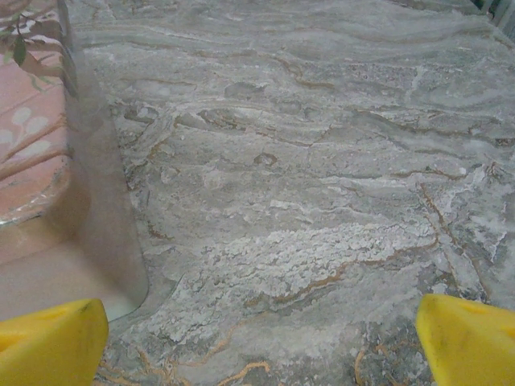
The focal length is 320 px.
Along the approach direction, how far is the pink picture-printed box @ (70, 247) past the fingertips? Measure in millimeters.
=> 10
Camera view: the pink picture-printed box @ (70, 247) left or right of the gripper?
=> left
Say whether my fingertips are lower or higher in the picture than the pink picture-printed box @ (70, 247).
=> lower
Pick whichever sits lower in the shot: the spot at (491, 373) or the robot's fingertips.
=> the spot at (491, 373)
